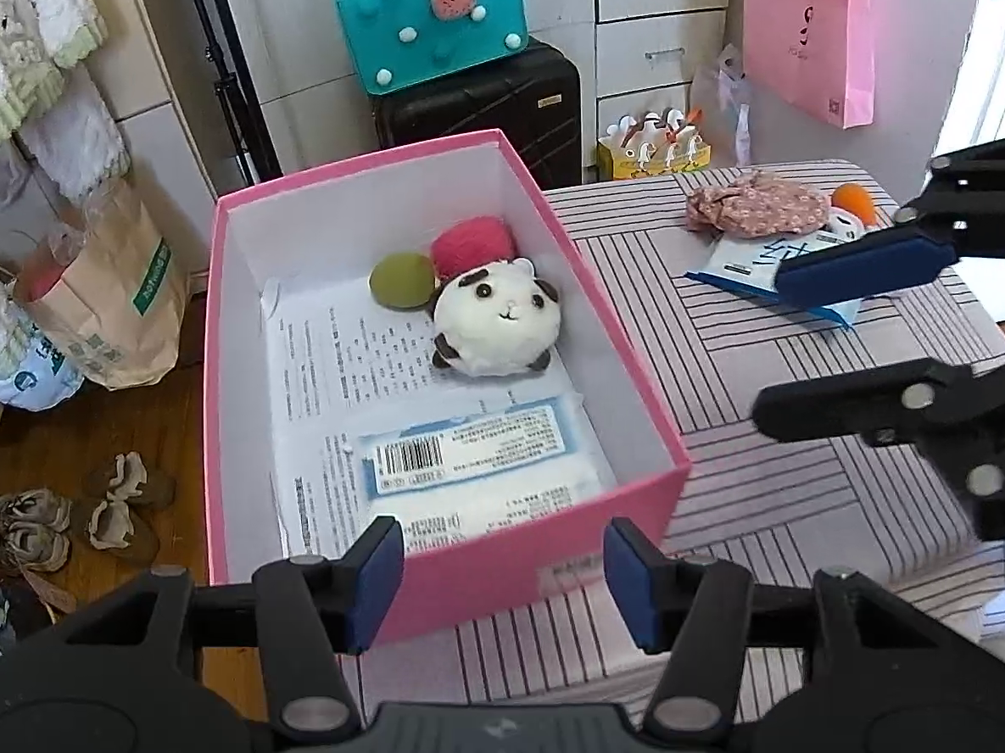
lens-to-white round plush @ (500,318) distance:
35.8 cm
width across the white round plush @ (500,318):
7.2 cm
nearer item, the pink paper bag vs the pink box:
the pink box
